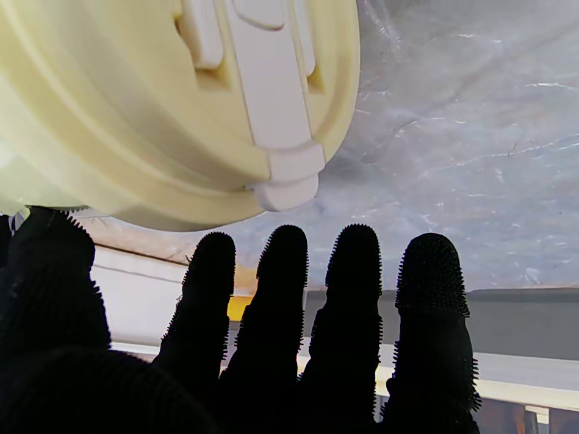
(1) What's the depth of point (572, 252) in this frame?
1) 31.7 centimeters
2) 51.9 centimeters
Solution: 1) 31.7 centimeters
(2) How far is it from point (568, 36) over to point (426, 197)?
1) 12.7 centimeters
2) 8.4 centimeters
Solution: 1) 12.7 centimeters
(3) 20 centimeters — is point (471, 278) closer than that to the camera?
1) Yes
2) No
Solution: 2) No
